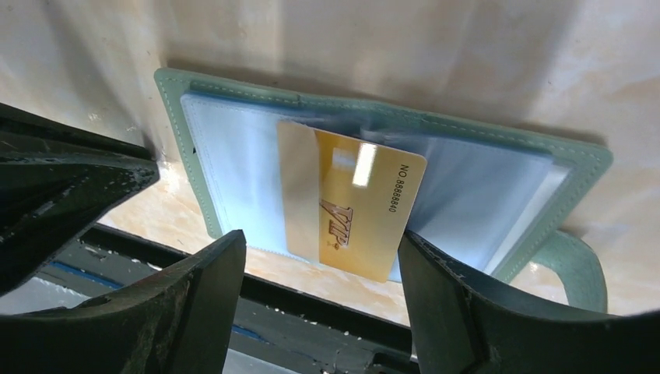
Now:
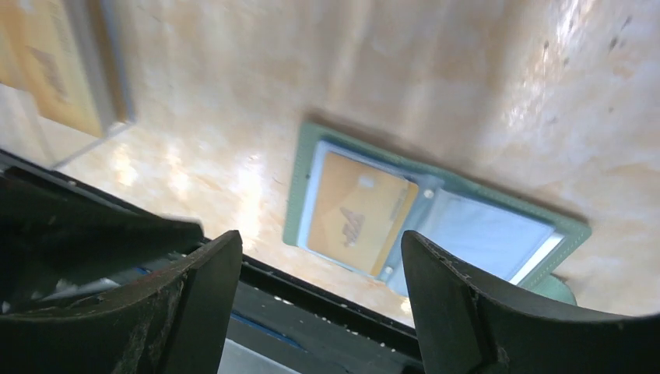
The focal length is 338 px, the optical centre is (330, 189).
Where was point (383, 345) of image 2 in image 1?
[347, 334]
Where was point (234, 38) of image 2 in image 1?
out of view
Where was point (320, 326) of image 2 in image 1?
[274, 317]
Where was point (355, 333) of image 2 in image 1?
[313, 322]
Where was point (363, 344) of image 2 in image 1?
[325, 334]
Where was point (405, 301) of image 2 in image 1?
[359, 287]
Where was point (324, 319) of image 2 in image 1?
[277, 310]
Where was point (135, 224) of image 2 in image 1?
moved
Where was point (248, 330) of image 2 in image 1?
hidden
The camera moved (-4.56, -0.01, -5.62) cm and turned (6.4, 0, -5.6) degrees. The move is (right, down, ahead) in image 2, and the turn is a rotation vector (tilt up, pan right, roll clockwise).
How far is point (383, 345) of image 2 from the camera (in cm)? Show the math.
Match in image 1: (347, 334)
Lens distortion: small
Without the rotation = (347, 334) rotated by (-6.4, 0, 5.6) degrees = (331, 382)
Disparity in x = 331 - 383 = -52 px
Pixels from centre = 331 - 330 = 1 px
Depth = (focal length × move right - pixels from centre × move ahead) / disparity = (338 × (-4.56) - 1 × (-5.62)) / (-52) = (-1541.28 - (-5.62)) / (-52) = -1535.66 / (-52) = 29.5 cm
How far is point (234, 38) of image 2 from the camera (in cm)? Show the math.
Match in image 1: out of view, so can't triangulate
Depth by eye ≈ 17.9 cm
